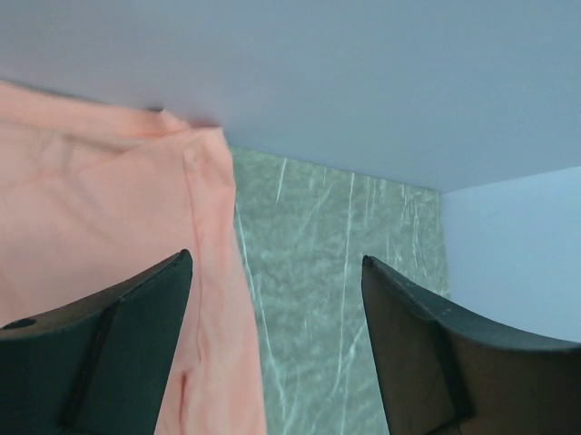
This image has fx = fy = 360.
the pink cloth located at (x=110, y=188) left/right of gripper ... Left.
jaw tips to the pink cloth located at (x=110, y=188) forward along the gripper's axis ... 5.4 inches.
